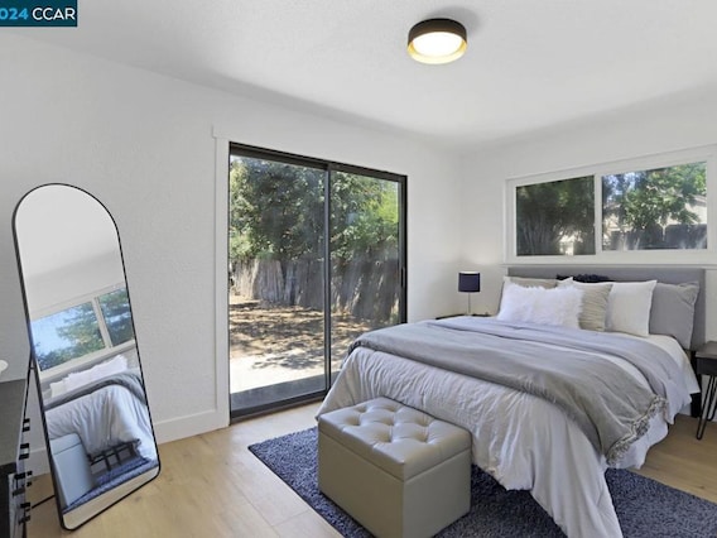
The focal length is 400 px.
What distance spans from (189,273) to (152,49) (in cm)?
139

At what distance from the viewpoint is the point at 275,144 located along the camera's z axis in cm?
322

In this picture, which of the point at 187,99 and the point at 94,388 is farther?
the point at 187,99

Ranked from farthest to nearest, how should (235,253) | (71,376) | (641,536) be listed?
(235,253) → (71,376) → (641,536)

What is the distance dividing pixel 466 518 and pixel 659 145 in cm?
322

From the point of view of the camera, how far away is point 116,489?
2.13 metres

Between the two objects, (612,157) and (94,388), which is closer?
(94,388)

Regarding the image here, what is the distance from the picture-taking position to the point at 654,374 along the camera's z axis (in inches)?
86.0

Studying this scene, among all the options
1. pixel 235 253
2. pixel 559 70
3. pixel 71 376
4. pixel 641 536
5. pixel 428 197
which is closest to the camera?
pixel 641 536

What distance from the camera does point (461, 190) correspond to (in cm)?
476

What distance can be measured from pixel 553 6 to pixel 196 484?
308cm

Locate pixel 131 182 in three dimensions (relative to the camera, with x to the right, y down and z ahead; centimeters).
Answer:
(-144, -55, 263)

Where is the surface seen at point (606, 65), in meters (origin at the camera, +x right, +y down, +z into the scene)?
(1.56, -1.28, 2.47)

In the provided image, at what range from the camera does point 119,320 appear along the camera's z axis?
240cm

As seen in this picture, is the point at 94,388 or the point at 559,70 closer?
the point at 94,388

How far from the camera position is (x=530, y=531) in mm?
1774

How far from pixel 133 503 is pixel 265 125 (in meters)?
2.58

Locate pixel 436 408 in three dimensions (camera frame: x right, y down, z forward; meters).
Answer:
(0.40, 0.71, 2.04)

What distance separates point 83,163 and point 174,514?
6.66 ft

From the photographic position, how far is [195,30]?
2.20 metres

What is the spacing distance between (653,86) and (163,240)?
3545 millimetres

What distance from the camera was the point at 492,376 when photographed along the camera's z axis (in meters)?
1.91

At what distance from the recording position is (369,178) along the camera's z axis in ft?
13.0
